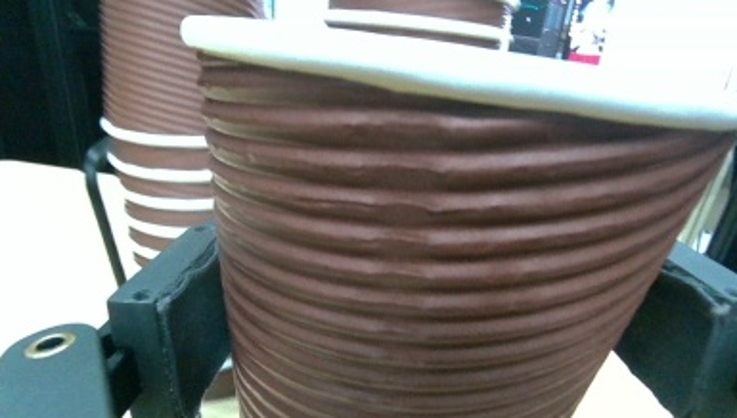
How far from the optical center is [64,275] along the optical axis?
330mm

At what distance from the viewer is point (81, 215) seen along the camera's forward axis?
1.415 feet

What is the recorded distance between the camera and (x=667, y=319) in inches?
2.83

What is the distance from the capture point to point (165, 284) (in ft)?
0.22

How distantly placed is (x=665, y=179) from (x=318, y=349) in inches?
1.88

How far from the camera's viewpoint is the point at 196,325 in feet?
0.24

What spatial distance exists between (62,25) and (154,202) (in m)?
1.42

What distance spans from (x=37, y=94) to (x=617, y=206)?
162.4cm

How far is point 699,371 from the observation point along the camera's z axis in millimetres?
66

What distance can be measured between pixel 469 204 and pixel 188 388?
58 mm

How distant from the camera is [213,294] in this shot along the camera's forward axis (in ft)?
0.25

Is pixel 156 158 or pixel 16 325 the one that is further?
pixel 16 325

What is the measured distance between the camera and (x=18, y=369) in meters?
0.06

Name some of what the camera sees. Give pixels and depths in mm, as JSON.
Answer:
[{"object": "ribbed wall", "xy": [435, 300], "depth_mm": 48}]

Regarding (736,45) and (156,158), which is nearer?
(156,158)

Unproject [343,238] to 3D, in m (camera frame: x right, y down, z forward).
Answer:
(-0.003, 0.003, 0.048)

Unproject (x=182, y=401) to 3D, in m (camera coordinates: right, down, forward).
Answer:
(-0.031, 0.032, 0.069)

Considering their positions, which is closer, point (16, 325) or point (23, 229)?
point (16, 325)
